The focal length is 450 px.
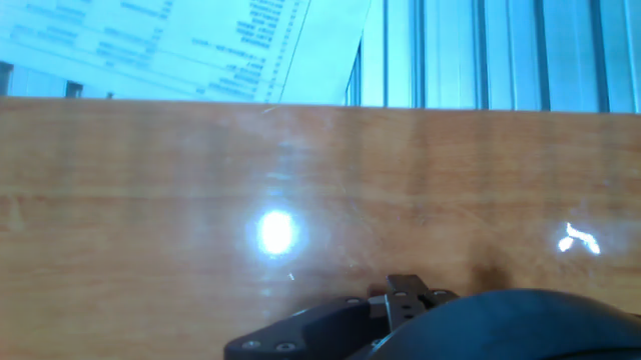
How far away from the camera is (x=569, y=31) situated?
1.094 ft

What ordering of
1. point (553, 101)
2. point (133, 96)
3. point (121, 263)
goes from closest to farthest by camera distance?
1. point (121, 263)
2. point (133, 96)
3. point (553, 101)

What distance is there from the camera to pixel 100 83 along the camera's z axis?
11.71 inches

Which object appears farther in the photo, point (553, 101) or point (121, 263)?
point (553, 101)

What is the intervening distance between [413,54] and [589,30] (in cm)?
13.5

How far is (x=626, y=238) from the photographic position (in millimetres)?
307

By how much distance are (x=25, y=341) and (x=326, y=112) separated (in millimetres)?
229

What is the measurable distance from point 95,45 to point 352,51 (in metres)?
0.171

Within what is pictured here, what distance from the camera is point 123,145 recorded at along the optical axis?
29.1cm

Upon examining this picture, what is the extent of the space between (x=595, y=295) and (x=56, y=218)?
346 millimetres

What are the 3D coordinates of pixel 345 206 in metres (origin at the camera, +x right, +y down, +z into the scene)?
(0.012, 0.016, 0.295)

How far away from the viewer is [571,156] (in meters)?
0.314

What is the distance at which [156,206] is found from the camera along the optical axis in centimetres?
28.6

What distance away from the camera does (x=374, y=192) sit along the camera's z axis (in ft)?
0.979

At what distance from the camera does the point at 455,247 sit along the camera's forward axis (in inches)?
11.66

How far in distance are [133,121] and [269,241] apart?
11.8cm

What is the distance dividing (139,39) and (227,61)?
60 mm

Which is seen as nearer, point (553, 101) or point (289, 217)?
point (289, 217)

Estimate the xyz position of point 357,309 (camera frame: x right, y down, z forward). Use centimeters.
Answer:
(0.9, 3.8, 13.5)

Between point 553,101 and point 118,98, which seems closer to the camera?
point 118,98

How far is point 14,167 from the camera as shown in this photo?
28.3 centimetres

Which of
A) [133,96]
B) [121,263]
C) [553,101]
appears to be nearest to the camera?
[121,263]

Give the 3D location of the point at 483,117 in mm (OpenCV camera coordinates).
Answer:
(108, -45, 315)
